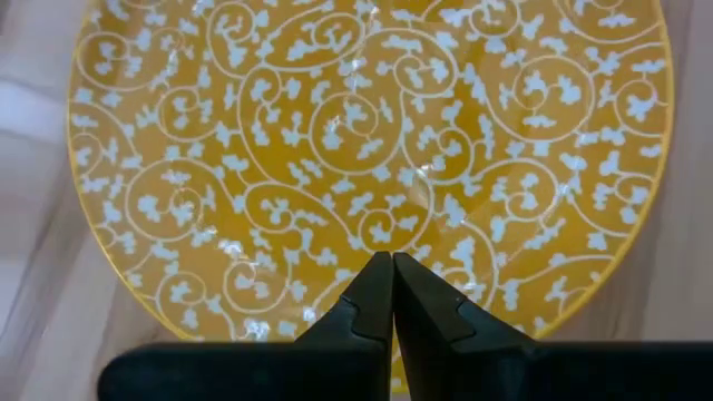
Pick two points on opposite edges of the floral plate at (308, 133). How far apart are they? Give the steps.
Actual size ≈ 21.5 cm
Edges: (74, 170), (662, 170)
Size in pixels = 662 − 74 = 588 px
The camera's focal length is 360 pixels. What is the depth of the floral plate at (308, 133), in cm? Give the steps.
Distance from the camera = focal length × actual size / size in pixels = 360 × 21.5 / 588 = 13.2 cm
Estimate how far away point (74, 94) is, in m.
0.145
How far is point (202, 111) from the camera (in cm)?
14.6
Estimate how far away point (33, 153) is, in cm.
16.3
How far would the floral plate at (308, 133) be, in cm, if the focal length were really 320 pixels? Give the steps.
Distance from the camera = focal length × actual size / size in pixels = 320 × 21.5 / 588 = 11.7 cm
